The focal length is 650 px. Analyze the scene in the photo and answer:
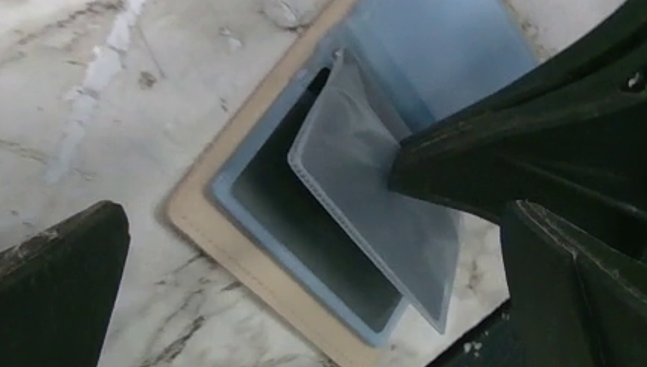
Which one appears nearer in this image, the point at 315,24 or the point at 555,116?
the point at 555,116

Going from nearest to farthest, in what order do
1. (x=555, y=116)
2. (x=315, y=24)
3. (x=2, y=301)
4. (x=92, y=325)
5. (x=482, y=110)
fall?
(x=2, y=301), (x=92, y=325), (x=555, y=116), (x=482, y=110), (x=315, y=24)

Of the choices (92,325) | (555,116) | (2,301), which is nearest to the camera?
(2,301)

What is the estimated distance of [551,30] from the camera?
298 mm

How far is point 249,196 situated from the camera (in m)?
0.212

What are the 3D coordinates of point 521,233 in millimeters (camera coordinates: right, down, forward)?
(41, 10, 133)

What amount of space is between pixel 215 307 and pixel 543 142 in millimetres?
113

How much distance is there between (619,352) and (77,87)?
14.8cm

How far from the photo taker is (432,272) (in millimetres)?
225

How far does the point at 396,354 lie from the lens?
26.1cm

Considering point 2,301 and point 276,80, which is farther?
point 276,80

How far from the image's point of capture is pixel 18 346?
0.332 ft

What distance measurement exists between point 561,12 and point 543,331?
0.224 metres

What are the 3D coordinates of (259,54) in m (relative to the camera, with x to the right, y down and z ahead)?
(-0.020, -0.042, 0.209)

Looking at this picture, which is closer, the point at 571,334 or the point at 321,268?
the point at 571,334

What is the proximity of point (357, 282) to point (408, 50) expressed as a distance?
0.087m

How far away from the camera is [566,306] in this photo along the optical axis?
0.108 meters

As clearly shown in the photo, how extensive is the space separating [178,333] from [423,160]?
0.092 meters

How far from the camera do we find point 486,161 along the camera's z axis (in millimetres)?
195

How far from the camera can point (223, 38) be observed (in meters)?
0.201

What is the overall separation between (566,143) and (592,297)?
9.6cm

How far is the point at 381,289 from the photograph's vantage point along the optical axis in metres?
0.249

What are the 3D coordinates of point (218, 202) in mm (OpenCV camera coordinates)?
(-32, 6, 207)
